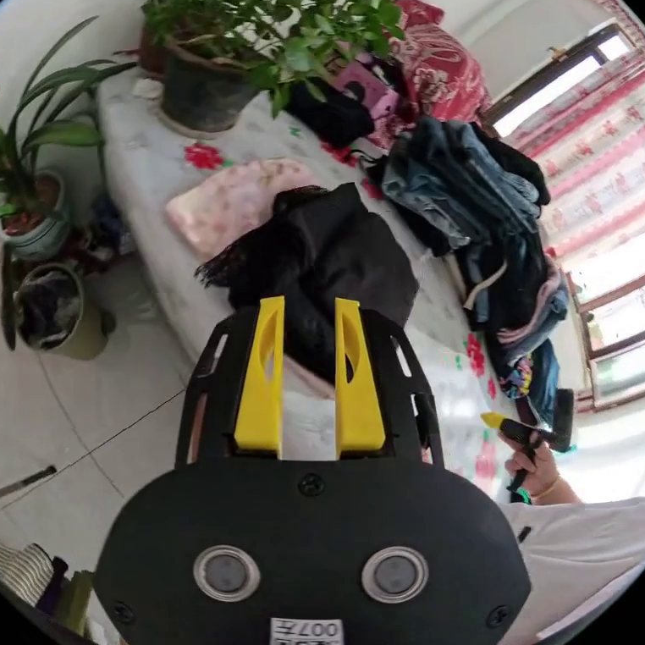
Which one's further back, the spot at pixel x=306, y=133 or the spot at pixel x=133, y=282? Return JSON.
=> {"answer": "spot at pixel x=133, y=282"}
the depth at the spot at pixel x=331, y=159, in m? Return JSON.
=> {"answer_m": 0.592}
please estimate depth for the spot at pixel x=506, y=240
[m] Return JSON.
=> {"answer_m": 0.588}
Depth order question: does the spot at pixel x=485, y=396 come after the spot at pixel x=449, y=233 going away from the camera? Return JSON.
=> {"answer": true}
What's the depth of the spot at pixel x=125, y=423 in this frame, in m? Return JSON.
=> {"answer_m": 0.835}
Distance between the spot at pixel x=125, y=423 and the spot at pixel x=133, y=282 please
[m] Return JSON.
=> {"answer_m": 0.726}
